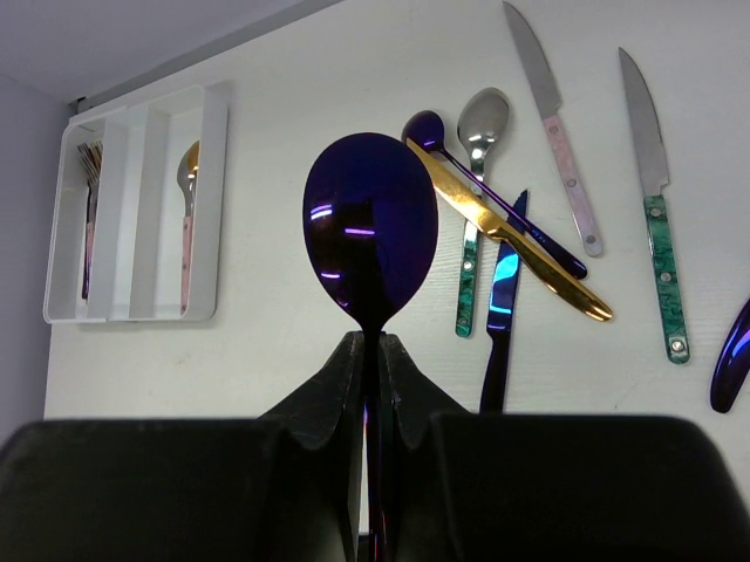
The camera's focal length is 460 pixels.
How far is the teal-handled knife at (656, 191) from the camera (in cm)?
32.9
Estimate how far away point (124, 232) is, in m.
0.591
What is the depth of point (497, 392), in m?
0.350
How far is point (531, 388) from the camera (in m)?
0.343
